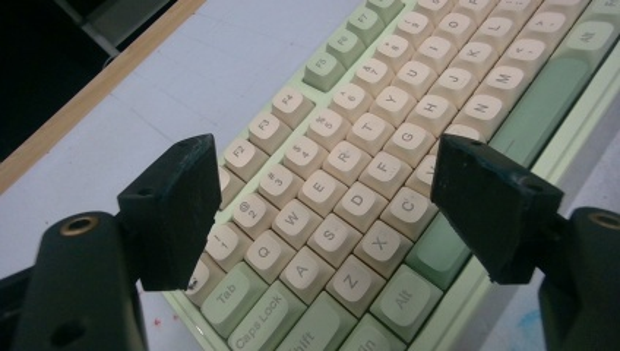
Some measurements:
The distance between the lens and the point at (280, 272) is 137 millimetres.
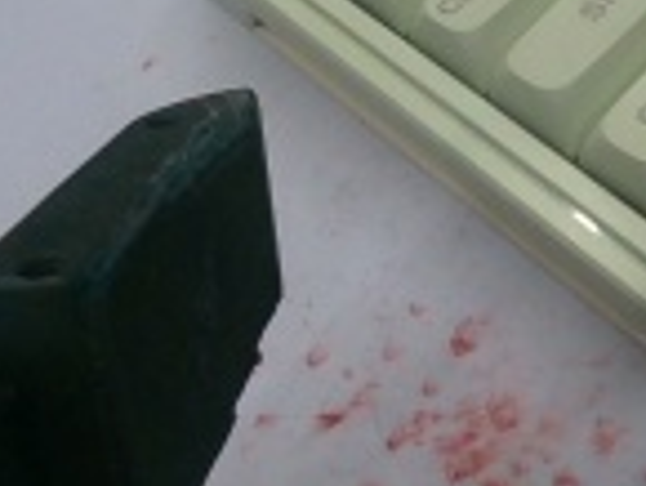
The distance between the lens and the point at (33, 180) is 221 millimetres.
